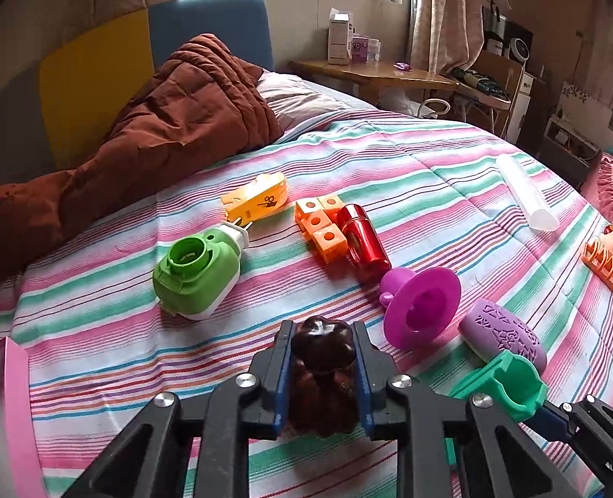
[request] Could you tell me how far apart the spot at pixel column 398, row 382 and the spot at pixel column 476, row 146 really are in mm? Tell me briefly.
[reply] Around 479 mm, point to point.
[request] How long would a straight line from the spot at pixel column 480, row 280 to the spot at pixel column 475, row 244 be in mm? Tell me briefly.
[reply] Estimated: 45 mm.
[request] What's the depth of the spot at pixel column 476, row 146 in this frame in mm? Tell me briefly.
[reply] Depth: 393 mm.
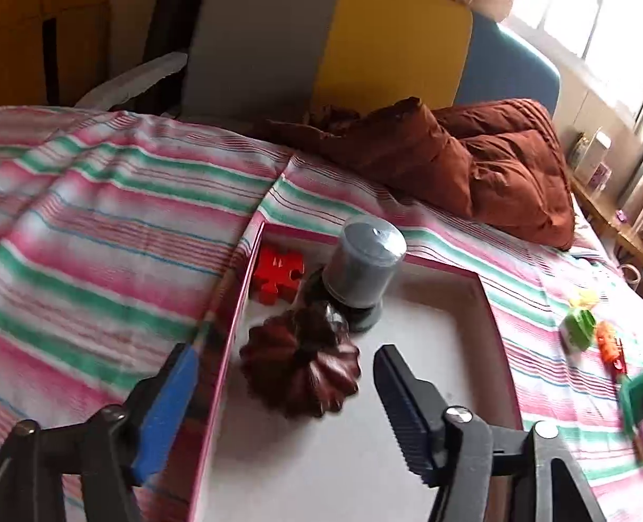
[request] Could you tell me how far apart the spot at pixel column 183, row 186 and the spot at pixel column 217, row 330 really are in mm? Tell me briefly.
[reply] Around 166 mm, point to point.
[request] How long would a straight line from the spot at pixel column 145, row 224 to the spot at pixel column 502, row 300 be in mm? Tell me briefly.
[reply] Estimated: 352 mm.
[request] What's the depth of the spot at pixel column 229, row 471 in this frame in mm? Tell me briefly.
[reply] Depth: 136 mm.
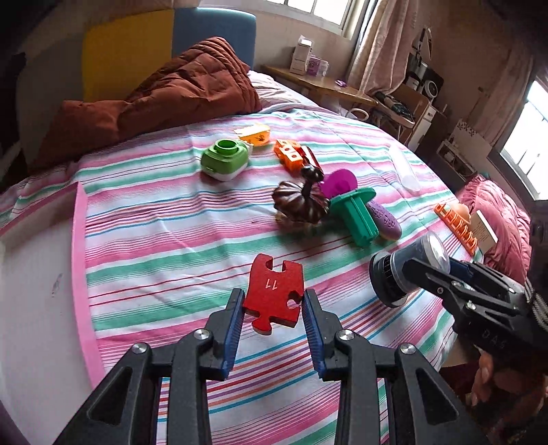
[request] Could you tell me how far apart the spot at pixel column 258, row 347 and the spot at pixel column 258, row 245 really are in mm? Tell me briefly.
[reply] Around 99 mm, point to point.
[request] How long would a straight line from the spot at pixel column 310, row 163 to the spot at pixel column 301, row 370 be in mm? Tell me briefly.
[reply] Estimated: 267 mm.
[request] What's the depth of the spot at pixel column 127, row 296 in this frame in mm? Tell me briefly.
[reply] Depth: 143 mm.
